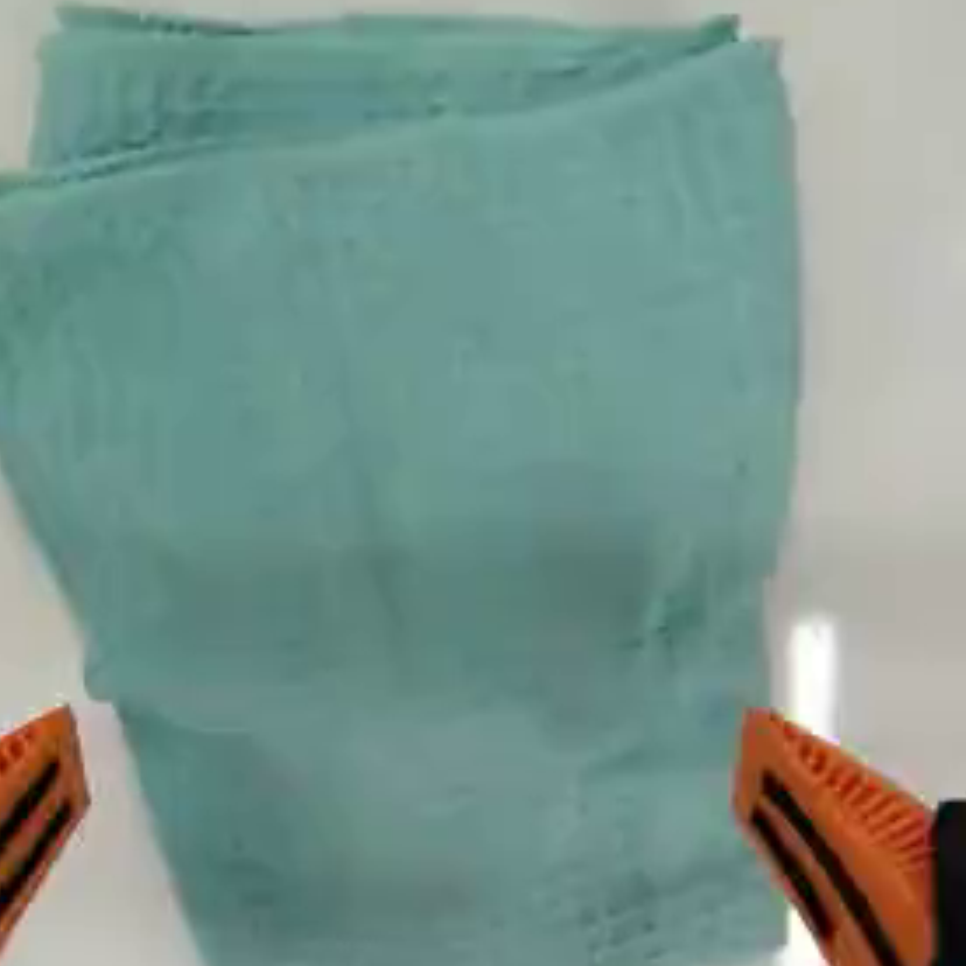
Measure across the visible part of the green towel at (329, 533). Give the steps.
Physical size ≈ 17.6 cm
Edges: (36, 533), (778, 533)
Apparent size = 778 − 36 = 742 px
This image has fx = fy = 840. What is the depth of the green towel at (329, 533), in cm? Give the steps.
Distance = focal length × physical size ÷ apparent size = 840 × 17.6 ÷ 742 = 19.9 cm
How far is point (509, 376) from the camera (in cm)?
19.0
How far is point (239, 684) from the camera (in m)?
0.202
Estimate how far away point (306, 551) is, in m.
0.194
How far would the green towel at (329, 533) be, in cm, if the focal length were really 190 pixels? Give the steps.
Distance = focal length × physical size ÷ apparent size = 190 × 17.6 ÷ 742 = 4.5 cm
